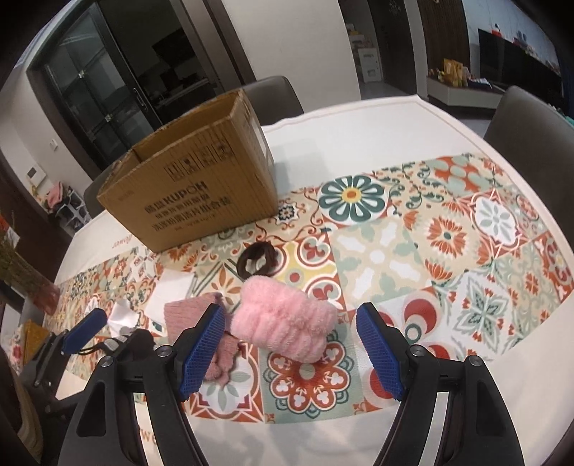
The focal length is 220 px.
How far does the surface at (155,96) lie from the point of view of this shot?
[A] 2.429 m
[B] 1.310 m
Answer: A
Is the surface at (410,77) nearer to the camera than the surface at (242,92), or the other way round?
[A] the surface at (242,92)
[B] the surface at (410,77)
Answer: A
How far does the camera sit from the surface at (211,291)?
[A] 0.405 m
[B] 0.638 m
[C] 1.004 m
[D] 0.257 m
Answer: D
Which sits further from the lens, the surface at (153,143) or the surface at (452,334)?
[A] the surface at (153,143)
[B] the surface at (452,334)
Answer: A
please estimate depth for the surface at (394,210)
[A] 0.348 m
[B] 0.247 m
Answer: B
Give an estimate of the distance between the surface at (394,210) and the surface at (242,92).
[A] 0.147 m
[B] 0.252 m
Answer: B
